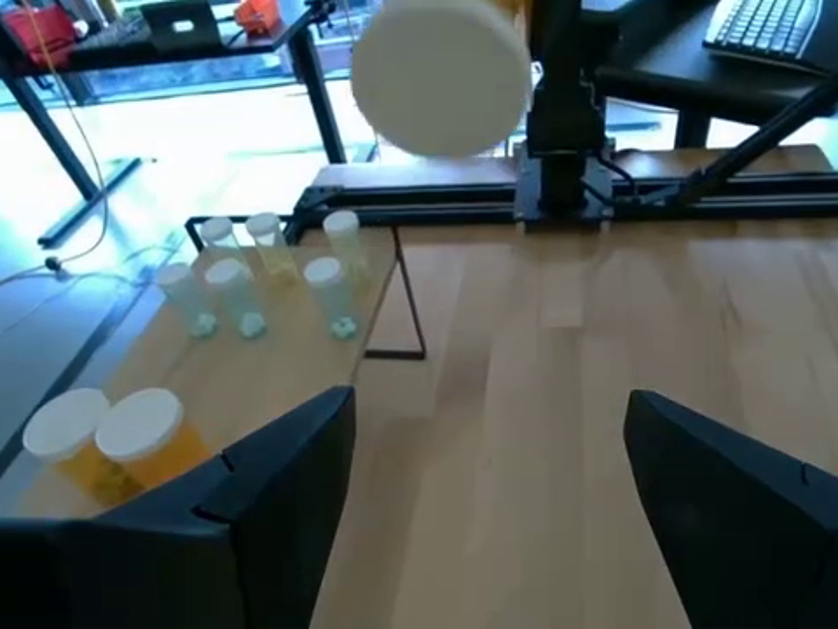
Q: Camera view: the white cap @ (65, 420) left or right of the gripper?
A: left
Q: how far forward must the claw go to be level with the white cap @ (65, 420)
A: ~18.6 centimeters
